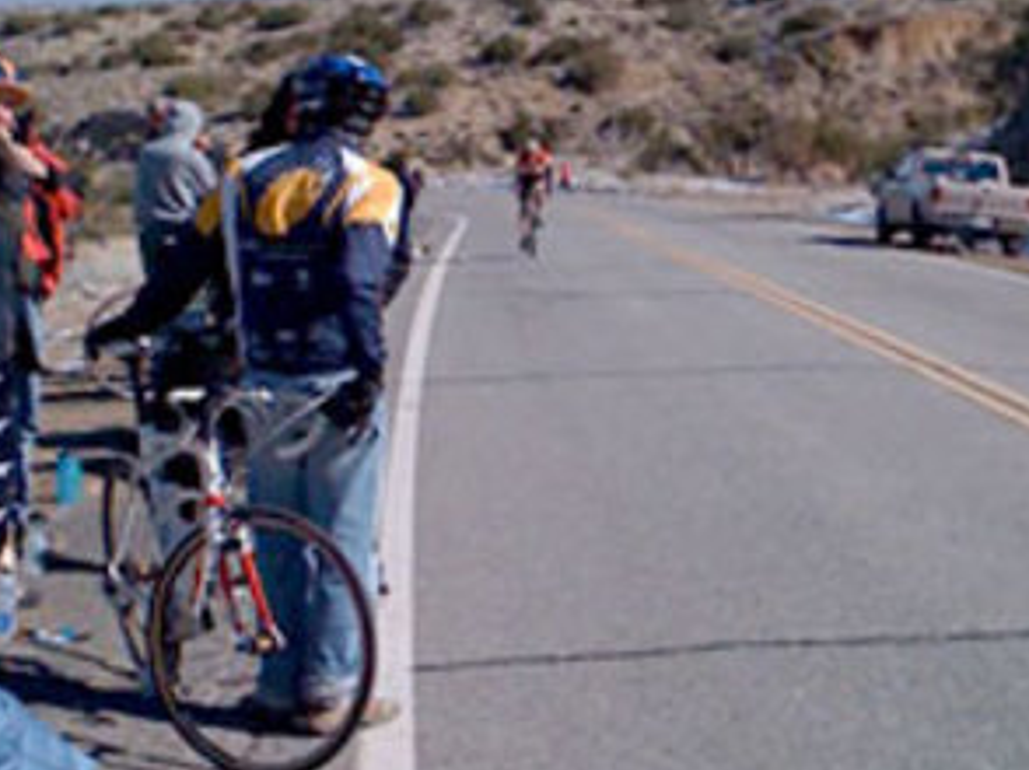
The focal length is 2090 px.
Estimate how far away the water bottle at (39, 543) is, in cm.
878.5
